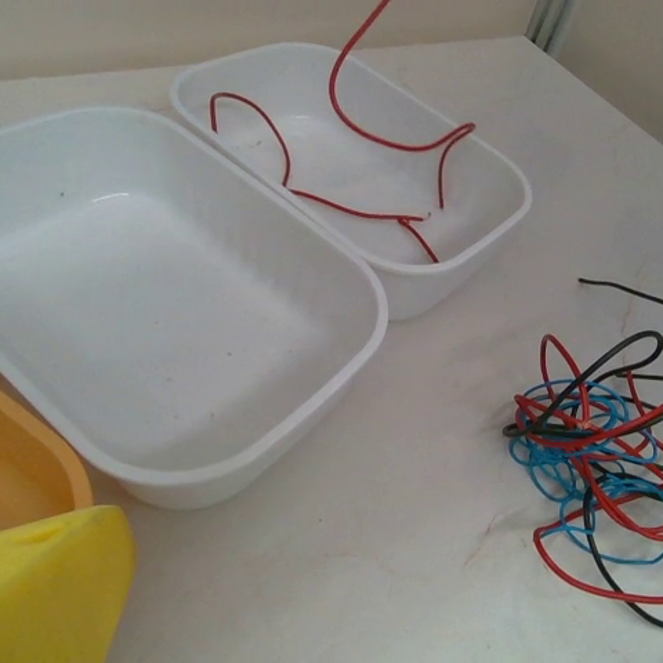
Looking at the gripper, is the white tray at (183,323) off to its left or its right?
left

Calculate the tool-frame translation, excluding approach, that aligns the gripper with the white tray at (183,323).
left by 12.9 centimetres, down by 6.4 centimetres

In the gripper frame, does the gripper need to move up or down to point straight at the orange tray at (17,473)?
down

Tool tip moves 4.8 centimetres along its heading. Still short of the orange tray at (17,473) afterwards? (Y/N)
Y

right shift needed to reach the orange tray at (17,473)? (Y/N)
N

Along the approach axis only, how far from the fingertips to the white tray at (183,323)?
~22.2 centimetres

